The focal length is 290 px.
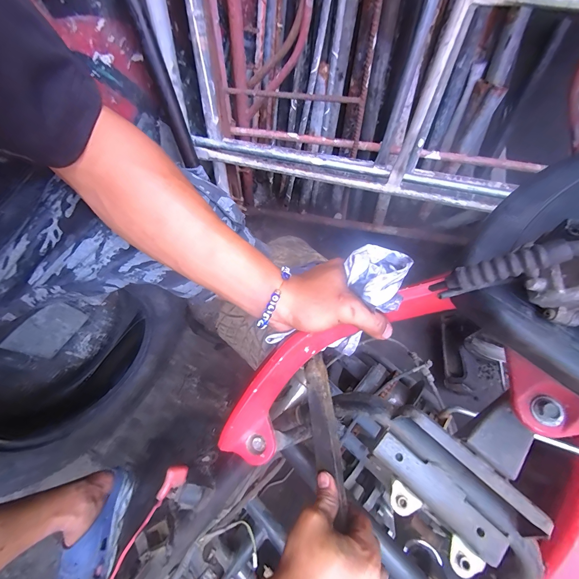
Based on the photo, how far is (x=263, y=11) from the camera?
0.94 meters

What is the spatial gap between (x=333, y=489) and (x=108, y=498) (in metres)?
0.54

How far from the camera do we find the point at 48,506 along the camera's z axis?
475 mm

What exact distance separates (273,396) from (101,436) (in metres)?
0.93

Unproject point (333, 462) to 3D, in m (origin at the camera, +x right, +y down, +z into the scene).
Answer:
(0.048, 0.186, 0.308)

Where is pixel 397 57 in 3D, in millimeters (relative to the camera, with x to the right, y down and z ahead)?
(351, -756, 932)

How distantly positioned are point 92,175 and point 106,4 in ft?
2.25

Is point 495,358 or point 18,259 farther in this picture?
point 495,358

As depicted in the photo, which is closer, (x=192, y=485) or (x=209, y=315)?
(x=192, y=485)

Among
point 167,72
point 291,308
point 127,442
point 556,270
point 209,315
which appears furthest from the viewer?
point 209,315

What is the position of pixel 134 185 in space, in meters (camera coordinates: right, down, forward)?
(-0.126, -0.085, 0.232)

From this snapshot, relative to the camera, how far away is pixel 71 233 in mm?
298

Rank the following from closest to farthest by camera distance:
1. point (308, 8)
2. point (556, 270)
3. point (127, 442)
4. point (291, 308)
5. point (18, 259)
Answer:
1. point (556, 270)
2. point (291, 308)
3. point (18, 259)
4. point (308, 8)
5. point (127, 442)

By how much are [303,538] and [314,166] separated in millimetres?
850

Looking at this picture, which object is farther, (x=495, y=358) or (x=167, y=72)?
(x=495, y=358)

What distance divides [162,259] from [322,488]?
0.28m

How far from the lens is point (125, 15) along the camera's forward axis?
0.66 metres

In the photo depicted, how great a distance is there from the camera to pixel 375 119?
98.9 cm

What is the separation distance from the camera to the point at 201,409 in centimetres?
99.0

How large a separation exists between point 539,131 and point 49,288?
1785 mm

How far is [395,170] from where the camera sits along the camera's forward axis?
0.77 meters

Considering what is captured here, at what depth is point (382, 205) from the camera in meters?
1.26

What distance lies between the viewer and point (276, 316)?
0.26 meters
